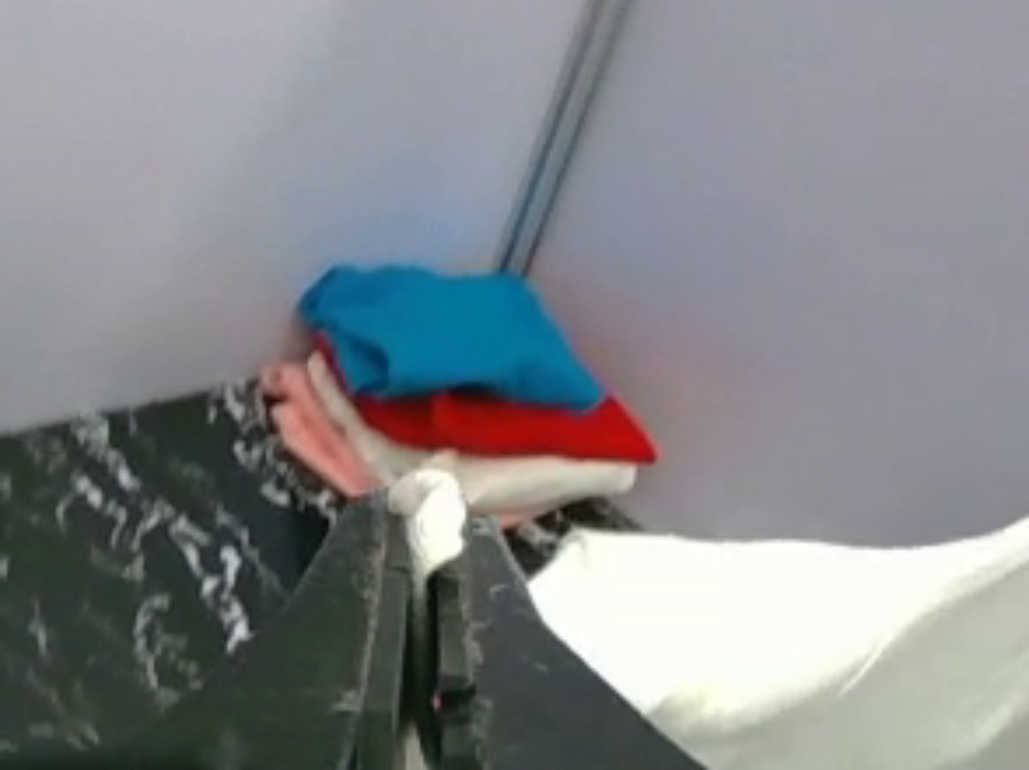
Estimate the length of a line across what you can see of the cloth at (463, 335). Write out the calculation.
Actual span ≈ 21.9 cm
Endpoints: (311, 325), (569, 343)
Apparent span = √((569 - 311)² + (343 - 325)²) = 259 px
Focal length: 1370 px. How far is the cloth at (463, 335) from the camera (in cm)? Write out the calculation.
Distance = focal length × actual span / apparent span = 1370 × 21.9 / 259 = 115.8 cm
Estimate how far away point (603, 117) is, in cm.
120.3
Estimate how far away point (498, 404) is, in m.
1.09
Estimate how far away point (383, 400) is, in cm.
106.5
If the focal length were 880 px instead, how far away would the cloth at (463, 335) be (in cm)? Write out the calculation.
Distance = focal length × actual span / apparent span = 880 × 21.9 / 259 = 74.4 cm
